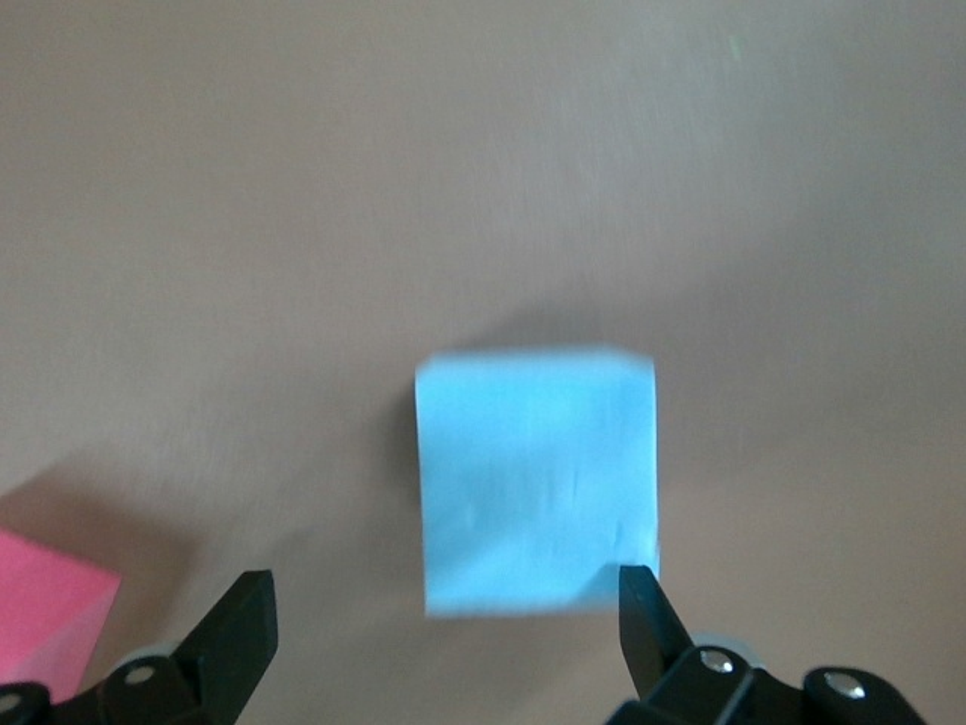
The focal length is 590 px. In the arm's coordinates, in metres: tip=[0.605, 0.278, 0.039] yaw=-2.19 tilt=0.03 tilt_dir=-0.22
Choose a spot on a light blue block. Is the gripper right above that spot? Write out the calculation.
Light blue block: at (538, 441)
Going straight down, the gripper lands at: (448, 577)
Offset right in the picture ≈ 0.024 m
Offset up in the picture ≈ 0.043 m
Picture right, in the arm's axes = (cos(yaw), sin(yaw)) = (cos(-2.19), sin(-2.19)) = (-0.580, -0.814)
Picture up, in the arm's axes = (-sin(yaw), cos(yaw)) = (0.814, -0.580)
Move = offset right × picture right + offset up × picture up = 0.024 × (-0.580, -0.814) + 0.043 × (0.814, -0.580) = (0.021, -0.044) m
Target = tip + move = (0.605, 0.278) + (0.021, -0.044) = (0.626, 0.234) m
Length of the move = √(0.021² + (-0.044)²) = 0.049 m
Lined up (within 0.02 m)? 0.049 ≥ 0.02, so no
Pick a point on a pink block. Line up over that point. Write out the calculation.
Pink block: at (55, 595)
Going straight down, the gripper lands at: (448, 577)
Offset right in the picture ≈ -0.137 m
Offset up in the picture ≈ -0.020 m
Picture right, in the arm's axes = (cos(yaw), sin(yaw)) = (cos(-2.19), sin(-2.19)) = (-0.580, -0.814)
Picture up, in the arm's axes = (-sin(yaw), cos(yaw)) = (0.814, -0.580)
Move = offset right × picture right + offset up × picture up = -0.137 × (-0.580, -0.814) + (-0.020) × (0.814, -0.580) = (0.063, 0.123) m
Target = tip + move = (0.605, 0.278) + (0.063, 0.123) = (0.668, 0.401) m
Length of the move = √(0.063² + 0.123²) = 0.138 m
Lined up before the move (within 0.02 m)? 0.138 ≥ 0.02, so no
